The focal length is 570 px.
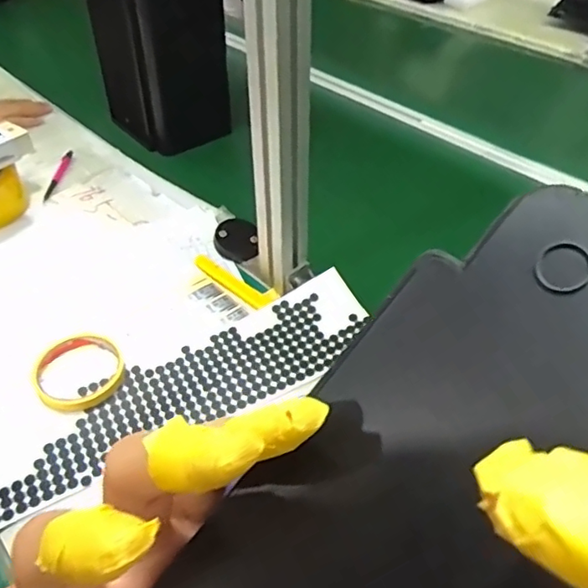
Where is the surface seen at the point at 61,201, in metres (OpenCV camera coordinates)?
(-0.325, -0.129, 0.794)

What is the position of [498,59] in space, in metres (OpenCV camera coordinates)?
(0.451, -0.515, 1.249)

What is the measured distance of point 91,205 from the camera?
0.784 metres

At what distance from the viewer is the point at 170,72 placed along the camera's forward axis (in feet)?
2.953

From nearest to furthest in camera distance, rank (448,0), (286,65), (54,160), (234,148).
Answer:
(286,65), (54,160), (234,148), (448,0)

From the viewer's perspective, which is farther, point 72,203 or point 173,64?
point 173,64

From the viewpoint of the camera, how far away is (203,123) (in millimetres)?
943

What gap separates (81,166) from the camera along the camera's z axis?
0.862m

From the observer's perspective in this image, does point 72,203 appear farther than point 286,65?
Yes

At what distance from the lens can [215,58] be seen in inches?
35.35

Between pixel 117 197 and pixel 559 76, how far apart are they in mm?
961

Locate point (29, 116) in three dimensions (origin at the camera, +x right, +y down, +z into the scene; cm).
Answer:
(-44.5, -29.8, 95.6)

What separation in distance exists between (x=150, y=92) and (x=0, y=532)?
0.674 meters

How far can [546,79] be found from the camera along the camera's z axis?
3.987ft

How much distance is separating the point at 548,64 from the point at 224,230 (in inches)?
35.02

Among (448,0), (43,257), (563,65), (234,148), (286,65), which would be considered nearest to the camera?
(286,65)

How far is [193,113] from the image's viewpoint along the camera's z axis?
93.5cm

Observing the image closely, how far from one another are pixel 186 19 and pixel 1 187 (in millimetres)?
376

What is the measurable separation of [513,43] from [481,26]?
0.302 feet

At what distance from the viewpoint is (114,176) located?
0.833 meters

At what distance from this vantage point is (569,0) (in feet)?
4.159

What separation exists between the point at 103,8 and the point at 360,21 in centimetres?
72.2

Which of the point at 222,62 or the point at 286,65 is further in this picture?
the point at 222,62
